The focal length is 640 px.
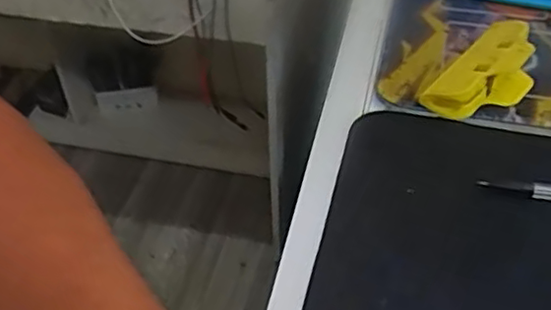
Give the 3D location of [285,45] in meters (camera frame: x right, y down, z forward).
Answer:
(0.019, -0.198, 1.147)

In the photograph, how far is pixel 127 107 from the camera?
1.778 meters

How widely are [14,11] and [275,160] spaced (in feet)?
1.926

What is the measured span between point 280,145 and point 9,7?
58.7 cm

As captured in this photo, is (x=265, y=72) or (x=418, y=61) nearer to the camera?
(x=418, y=61)

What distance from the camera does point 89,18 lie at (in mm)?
1123

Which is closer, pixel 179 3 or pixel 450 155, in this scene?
pixel 450 155

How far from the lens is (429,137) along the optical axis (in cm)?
38.2

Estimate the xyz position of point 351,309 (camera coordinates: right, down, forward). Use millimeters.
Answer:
(35, 71, 299)

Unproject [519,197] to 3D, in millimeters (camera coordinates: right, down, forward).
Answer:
(130, 22, 345)

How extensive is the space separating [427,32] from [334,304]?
23.0 centimetres

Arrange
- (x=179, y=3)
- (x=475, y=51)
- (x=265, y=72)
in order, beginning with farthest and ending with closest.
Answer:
(x=265, y=72)
(x=179, y=3)
(x=475, y=51)

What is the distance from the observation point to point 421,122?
39.1 cm

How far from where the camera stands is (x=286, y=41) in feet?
3.743

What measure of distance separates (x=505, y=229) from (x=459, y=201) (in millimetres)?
27

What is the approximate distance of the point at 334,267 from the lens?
1.020 feet

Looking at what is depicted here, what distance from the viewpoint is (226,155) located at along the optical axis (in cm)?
171.7

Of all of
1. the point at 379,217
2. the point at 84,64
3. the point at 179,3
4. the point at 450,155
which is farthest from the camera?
the point at 84,64

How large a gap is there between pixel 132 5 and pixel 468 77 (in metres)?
0.870

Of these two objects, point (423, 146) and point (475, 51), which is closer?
point (423, 146)

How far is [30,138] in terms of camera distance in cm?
32.0

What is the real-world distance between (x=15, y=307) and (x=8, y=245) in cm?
2.8

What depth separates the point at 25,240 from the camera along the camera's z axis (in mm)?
271
